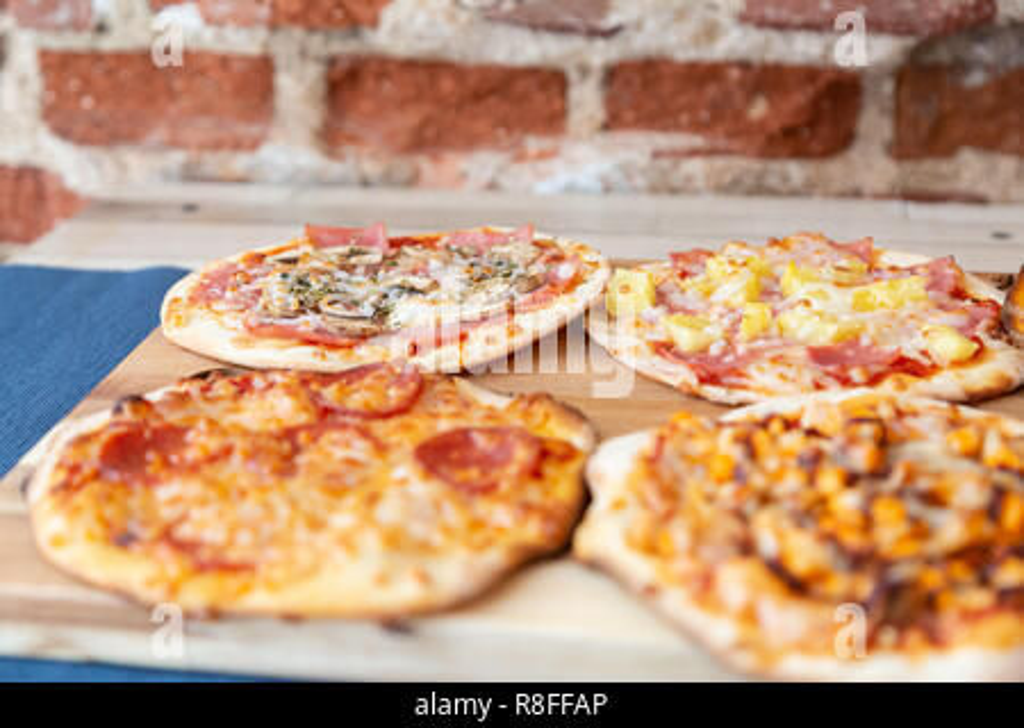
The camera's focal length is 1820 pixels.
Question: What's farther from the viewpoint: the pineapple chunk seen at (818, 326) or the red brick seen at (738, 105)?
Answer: The red brick

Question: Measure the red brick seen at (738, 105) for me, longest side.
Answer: 18.1 cm

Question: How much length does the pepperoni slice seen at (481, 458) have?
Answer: 5.4 cm

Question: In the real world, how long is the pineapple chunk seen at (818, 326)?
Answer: 4.2 cm

